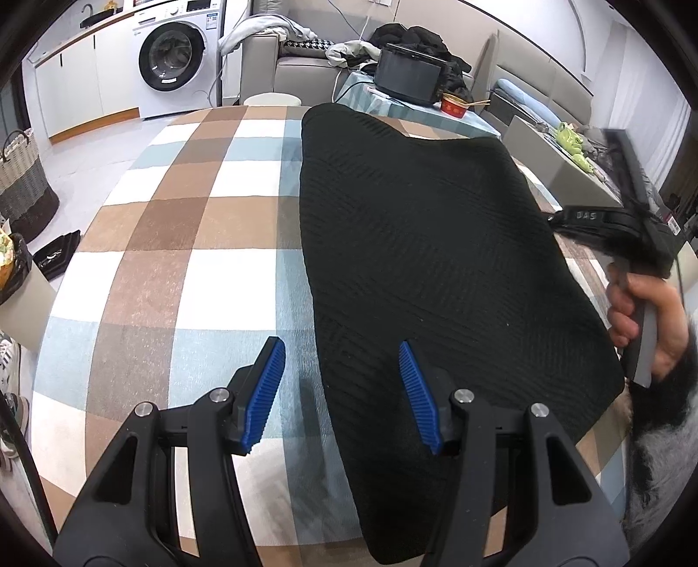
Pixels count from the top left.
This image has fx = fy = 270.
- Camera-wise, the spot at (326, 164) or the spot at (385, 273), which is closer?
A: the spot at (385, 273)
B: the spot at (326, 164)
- A
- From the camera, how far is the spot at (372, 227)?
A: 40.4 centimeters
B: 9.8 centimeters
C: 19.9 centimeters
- C
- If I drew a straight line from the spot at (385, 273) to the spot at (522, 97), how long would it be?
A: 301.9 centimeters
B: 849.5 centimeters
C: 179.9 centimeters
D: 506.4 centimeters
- A
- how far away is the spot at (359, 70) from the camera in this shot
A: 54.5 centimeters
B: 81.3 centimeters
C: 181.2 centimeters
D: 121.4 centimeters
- D
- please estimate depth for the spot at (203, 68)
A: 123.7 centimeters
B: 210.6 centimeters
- A
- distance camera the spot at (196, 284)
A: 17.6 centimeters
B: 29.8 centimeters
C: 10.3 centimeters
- A
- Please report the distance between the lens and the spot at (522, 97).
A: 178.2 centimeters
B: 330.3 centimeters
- A
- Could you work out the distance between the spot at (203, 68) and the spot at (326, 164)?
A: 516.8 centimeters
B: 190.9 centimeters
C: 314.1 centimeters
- B
